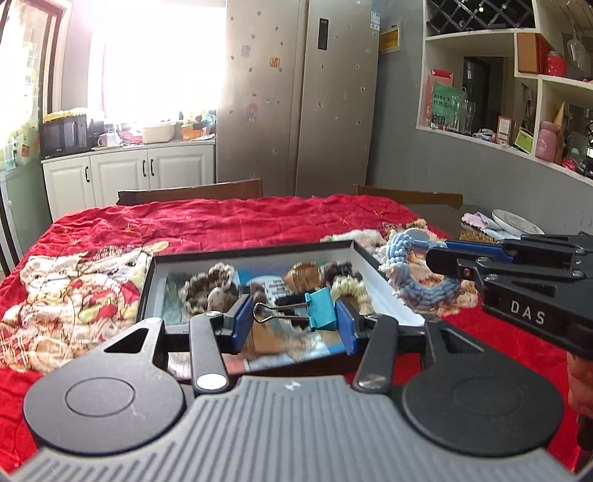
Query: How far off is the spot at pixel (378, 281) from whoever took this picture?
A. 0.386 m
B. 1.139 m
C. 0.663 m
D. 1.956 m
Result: A
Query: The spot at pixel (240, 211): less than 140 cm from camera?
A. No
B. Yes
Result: B
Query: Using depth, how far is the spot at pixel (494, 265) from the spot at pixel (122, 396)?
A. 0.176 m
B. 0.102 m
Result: A
